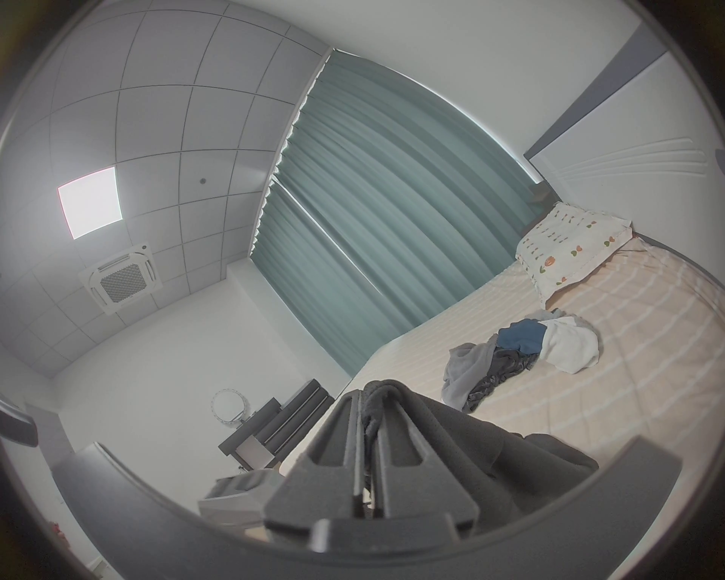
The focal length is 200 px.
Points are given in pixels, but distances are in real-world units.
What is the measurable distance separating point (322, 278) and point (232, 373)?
1965 millimetres

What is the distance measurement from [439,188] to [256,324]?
3131 millimetres

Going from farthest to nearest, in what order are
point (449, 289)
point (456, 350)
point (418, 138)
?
point (449, 289) > point (418, 138) > point (456, 350)

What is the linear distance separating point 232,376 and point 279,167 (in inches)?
115.66

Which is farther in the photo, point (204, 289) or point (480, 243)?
point (204, 289)

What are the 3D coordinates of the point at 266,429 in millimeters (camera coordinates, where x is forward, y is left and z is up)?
(2023, 1237, -1793)

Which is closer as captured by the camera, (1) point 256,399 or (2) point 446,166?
(2) point 446,166

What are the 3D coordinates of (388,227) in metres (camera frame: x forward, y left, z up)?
(1.740, -0.243, 0.574)

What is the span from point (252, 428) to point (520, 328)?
9.516ft

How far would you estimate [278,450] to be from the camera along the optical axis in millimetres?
1965

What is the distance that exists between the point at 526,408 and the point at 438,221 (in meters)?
1.453

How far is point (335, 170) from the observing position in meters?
1.756

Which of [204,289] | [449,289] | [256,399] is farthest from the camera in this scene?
[204,289]

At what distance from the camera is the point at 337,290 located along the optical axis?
2415 mm

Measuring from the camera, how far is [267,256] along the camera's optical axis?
292.8 cm

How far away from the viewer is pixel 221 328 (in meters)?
2.639

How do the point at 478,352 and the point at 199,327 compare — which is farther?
the point at 199,327

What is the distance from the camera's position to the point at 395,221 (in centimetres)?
167.9

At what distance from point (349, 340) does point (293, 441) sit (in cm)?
159.3

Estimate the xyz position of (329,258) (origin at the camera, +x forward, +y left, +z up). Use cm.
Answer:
(226.7, 38.7, 37.1)

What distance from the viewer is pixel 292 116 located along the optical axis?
1.651m

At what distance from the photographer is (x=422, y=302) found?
1.878 metres

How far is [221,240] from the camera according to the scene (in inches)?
94.68
